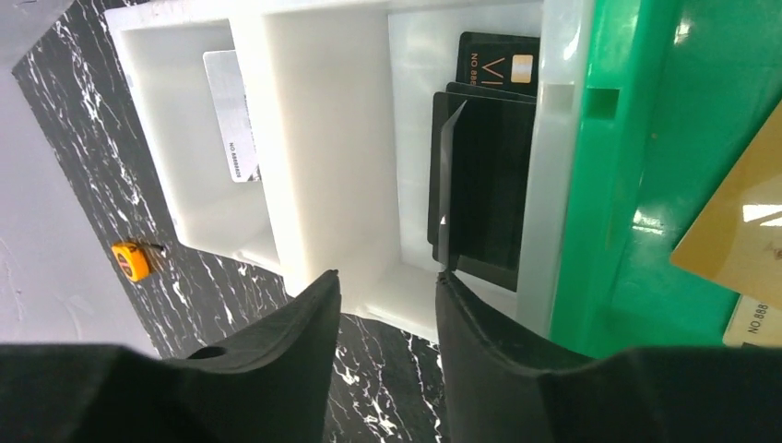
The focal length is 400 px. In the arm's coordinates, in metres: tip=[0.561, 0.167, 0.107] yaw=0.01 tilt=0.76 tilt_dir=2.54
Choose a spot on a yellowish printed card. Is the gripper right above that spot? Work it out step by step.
Yellowish printed card: at (728, 249)
Where the gripper would land: (472, 213)
Error right in the image ≈ 0.099 m
Error up in the image ≈ 0.011 m, ignoring height (the point only appears below the landing spot because of the viewpoint)
Image right, in the arm's axes = (cos(yaw), sin(yaw)) = (cos(0.01), sin(0.01)) = (1.000, 0.010)
Image up, in the arm's axes = (-sin(yaw), cos(yaw)) = (-0.010, 1.000)
Move = error right * image right + error up * image up = 0.099 * (1.000, 0.010) + 0.011 * (-0.010, 1.000) = (0.099, 0.012) m
Target = tip + move = (0.561, 0.167) + (0.099, 0.012) = (0.660, 0.179) m
Distance to move = sqrt(0.099^2 + 0.012^2) = 0.100 m
Lined up (within 0.02 m)? 0.100 >= 0.02, so no
